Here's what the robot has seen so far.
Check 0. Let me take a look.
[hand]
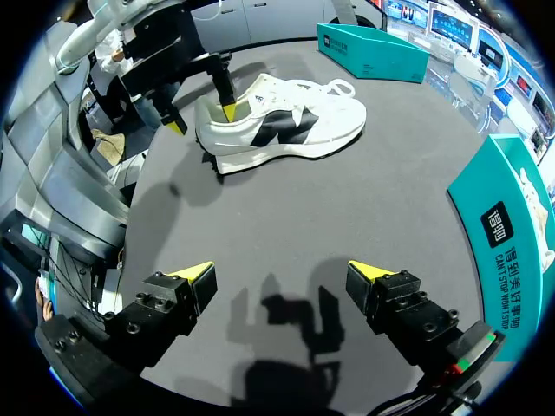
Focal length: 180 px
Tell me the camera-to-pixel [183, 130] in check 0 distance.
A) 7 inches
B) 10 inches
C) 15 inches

B

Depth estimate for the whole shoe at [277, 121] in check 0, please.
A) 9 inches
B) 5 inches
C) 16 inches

A

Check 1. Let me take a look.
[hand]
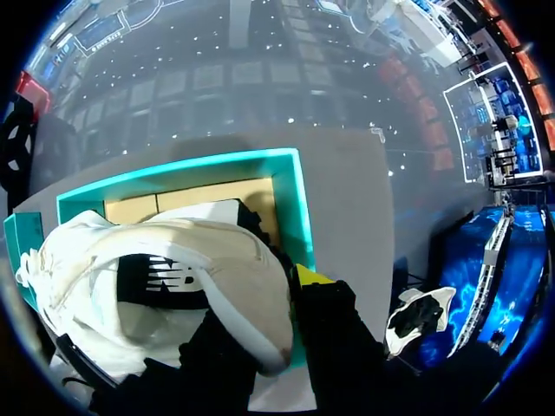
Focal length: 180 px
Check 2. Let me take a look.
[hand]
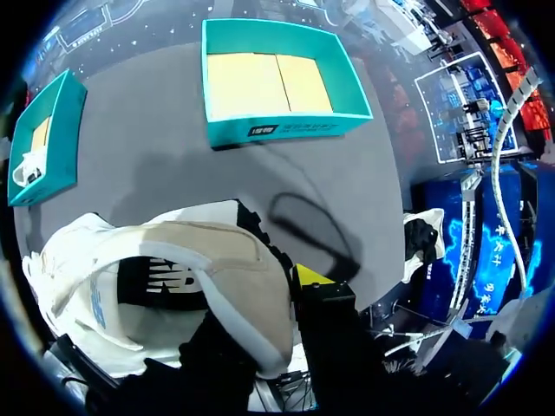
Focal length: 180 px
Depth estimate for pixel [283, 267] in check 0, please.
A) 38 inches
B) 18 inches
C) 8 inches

C

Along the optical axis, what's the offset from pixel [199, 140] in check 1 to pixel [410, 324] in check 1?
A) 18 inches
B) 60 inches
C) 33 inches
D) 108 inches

A

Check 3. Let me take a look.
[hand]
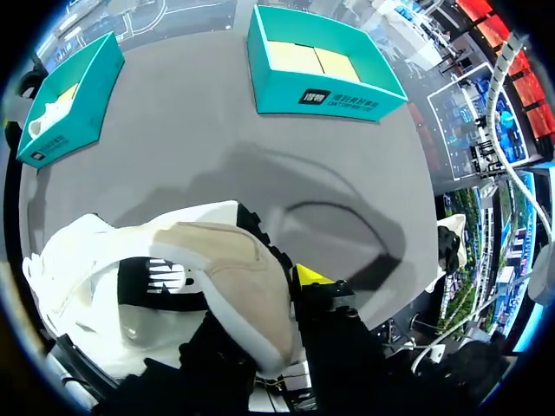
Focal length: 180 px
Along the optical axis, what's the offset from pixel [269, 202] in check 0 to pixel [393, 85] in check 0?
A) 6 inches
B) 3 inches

A

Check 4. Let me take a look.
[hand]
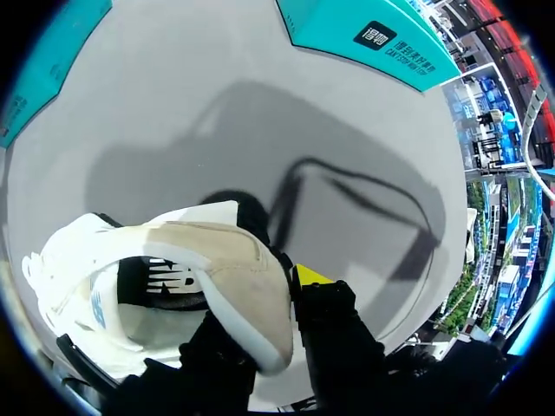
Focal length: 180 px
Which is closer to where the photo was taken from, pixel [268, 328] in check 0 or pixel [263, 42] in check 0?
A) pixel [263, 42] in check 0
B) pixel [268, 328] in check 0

B

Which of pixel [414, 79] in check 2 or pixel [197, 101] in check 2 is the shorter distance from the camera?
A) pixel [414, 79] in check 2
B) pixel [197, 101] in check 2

B

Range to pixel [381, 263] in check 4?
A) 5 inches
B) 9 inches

B

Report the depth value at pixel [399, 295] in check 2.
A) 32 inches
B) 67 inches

B

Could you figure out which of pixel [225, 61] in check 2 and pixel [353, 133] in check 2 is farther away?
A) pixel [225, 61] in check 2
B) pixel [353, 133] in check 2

B

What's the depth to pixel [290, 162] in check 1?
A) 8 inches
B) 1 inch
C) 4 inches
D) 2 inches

A

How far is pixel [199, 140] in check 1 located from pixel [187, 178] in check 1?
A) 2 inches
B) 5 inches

B

